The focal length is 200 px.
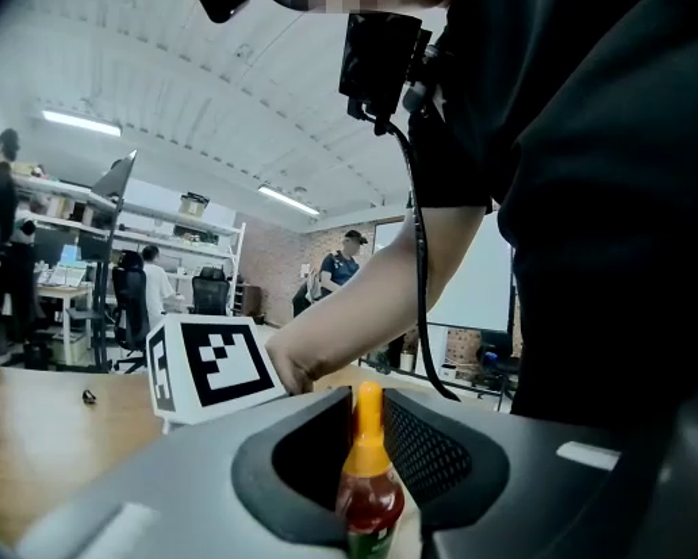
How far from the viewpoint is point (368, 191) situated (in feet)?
11.763

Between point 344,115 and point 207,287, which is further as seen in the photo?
point 207,287

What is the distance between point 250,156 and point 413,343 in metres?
3.902

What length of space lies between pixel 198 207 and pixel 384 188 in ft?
10.106

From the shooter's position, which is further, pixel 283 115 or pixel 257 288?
pixel 257 288

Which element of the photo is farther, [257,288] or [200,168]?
[257,288]

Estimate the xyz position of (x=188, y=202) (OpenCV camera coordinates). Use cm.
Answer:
(-237.2, -115.0, 256.5)

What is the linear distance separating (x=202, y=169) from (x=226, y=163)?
42.8cm

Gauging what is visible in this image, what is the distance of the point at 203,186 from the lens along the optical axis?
3.148 meters

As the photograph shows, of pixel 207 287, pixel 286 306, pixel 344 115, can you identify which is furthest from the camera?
pixel 286 306

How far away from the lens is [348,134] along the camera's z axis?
7.715 ft

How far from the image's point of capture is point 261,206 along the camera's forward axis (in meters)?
4.191

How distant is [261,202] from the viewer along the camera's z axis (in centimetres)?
415.3

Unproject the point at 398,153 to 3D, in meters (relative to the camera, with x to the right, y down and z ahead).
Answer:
(0.655, -1.769, 2.568)

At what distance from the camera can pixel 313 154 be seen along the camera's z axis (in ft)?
9.197

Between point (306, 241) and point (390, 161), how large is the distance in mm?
2983

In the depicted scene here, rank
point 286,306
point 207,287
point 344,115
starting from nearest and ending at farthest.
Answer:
point 344,115 → point 207,287 → point 286,306

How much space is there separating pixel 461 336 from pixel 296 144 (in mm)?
3612

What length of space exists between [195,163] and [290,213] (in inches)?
92.35

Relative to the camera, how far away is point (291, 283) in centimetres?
518.5

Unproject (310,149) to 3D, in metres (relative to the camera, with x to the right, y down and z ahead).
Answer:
(-0.574, -1.854, 2.671)

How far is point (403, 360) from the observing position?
8.818 ft

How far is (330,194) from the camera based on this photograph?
3.976 metres
